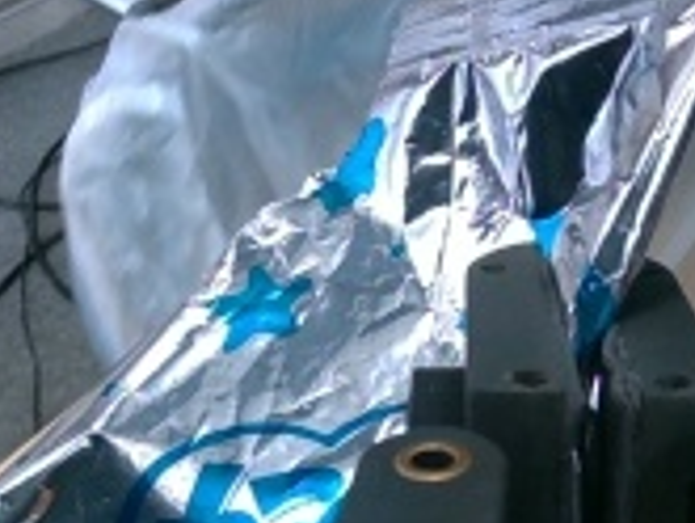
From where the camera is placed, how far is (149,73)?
0.260 meters

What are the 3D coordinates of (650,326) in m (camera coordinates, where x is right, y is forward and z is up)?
(0.032, 0.094, -0.007)

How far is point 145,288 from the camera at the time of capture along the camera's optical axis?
224mm

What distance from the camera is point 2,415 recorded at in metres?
1.257

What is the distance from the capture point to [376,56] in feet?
1.078

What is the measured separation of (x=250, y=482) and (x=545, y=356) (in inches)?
1.95

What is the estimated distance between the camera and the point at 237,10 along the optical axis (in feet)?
0.943

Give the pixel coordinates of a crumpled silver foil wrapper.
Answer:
[452, 255]

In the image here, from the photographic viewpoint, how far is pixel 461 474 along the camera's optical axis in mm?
73

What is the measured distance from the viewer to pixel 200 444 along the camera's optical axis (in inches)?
4.97

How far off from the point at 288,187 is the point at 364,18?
0.204 feet

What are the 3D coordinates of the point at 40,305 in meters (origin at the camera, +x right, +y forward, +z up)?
(-0.426, 1.381, -0.066)

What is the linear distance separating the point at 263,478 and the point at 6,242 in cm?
143.8

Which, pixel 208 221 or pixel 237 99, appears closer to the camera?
pixel 208 221

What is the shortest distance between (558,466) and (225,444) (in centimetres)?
5.7

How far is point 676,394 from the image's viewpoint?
0.079m
